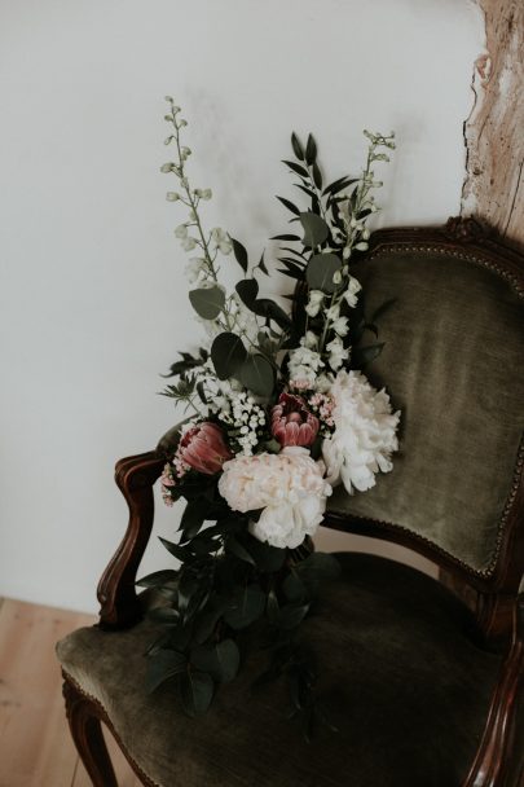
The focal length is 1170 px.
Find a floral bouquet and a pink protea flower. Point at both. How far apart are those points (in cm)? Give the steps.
Floral bouquet: at (268, 434), depth ≈ 143.6 cm
Pink protea flower: at (294, 422), depth ≈ 140.2 cm
Offset across the image ≈ 3.4 cm
Depth offset = 143.6 - 140.2 = 3.4 cm
Total distance = √(offset across the image² + depth offset²) = √(3.4² + 3.4²) = 4.8 cm
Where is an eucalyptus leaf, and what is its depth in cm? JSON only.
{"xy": [228, 355], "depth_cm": 143.1}
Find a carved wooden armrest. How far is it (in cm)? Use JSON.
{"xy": [131, 543], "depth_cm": 154.1}
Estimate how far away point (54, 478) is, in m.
1.99
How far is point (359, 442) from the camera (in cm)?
142.4
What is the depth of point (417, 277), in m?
1.50
